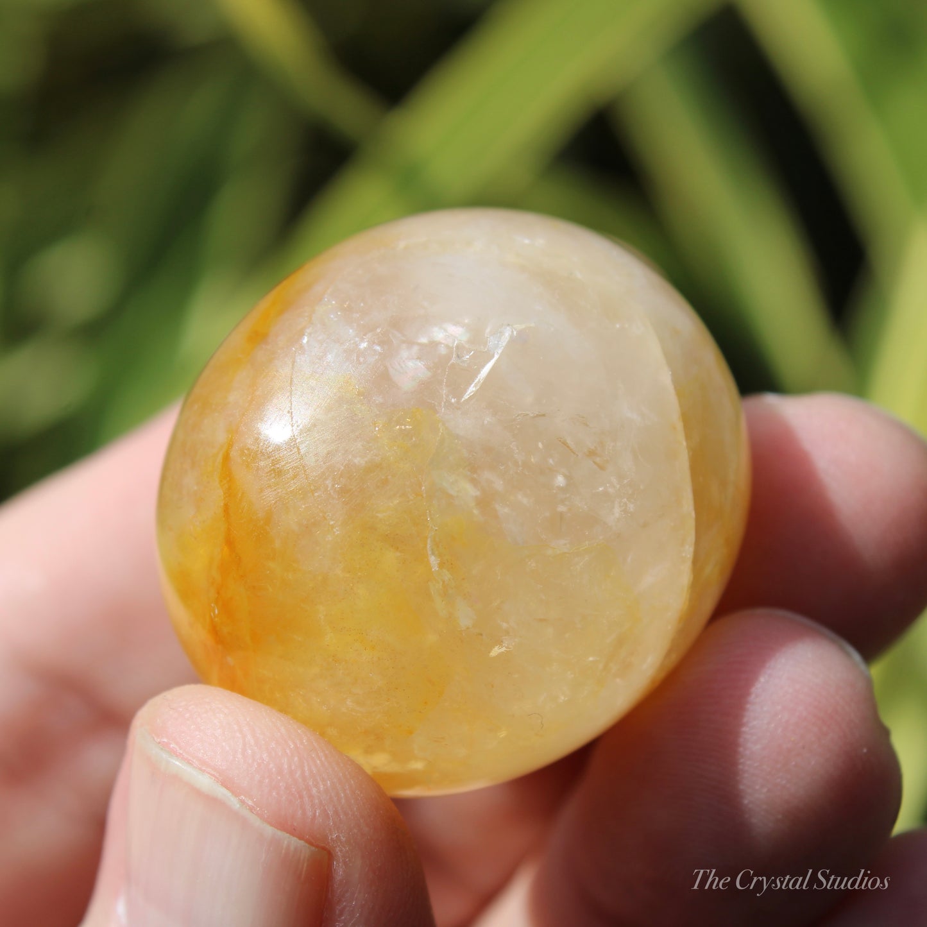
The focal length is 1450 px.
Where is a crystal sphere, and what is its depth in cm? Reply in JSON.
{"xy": [454, 496], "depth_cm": 8.2}
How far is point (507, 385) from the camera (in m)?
0.083
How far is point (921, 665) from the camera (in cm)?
11.6
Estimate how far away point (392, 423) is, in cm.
8.2
